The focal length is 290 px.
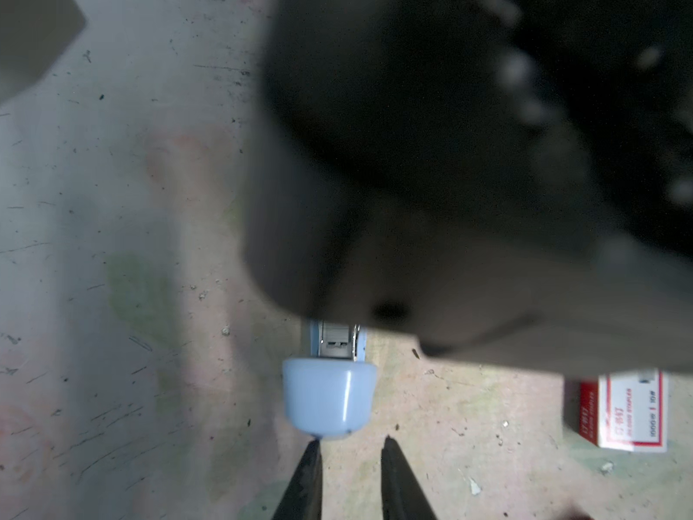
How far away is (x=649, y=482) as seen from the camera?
0.128 metres

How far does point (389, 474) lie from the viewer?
7.3 cm

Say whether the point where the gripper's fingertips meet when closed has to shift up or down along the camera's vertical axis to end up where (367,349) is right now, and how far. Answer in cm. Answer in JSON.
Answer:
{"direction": "up", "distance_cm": 1.8}

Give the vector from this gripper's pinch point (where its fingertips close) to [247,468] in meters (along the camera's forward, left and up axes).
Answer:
(0.041, 0.047, -0.033)

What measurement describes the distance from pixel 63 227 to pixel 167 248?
52mm

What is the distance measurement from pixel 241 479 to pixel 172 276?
0.313 ft

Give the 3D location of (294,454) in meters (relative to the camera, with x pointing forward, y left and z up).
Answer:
(0.131, 0.024, -0.086)

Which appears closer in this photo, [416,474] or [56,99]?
[416,474]

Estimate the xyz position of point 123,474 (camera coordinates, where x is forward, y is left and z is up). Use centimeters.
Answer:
(13.2, 10.5, -9.5)

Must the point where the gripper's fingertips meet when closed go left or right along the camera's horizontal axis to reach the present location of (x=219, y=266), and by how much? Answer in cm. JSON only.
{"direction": "left", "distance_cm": 6.1}

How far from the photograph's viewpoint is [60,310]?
0.140 meters

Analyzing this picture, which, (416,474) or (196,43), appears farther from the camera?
(196,43)

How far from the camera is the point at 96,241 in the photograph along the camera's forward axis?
143mm

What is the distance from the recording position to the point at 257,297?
139 mm

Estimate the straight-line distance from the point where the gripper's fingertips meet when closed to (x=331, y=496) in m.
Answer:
0.060

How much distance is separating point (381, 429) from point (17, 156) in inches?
8.46

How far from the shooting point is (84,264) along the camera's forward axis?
0.142 m

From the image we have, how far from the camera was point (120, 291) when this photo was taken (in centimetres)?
14.1

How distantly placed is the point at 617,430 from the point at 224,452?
175mm

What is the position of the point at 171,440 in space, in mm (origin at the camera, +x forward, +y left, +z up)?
(133, 83, -80)

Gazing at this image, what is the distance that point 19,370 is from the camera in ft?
0.452

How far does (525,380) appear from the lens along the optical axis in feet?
0.437

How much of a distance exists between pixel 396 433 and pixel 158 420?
11.3cm

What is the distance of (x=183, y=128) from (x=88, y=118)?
47mm
